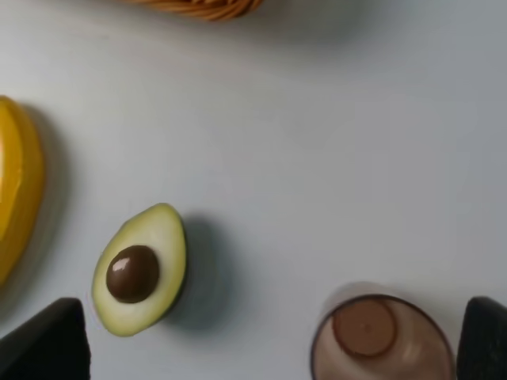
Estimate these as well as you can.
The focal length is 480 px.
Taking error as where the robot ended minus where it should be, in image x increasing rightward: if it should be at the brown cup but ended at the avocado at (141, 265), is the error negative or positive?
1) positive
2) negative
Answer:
2
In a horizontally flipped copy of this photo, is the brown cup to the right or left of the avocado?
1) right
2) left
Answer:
2
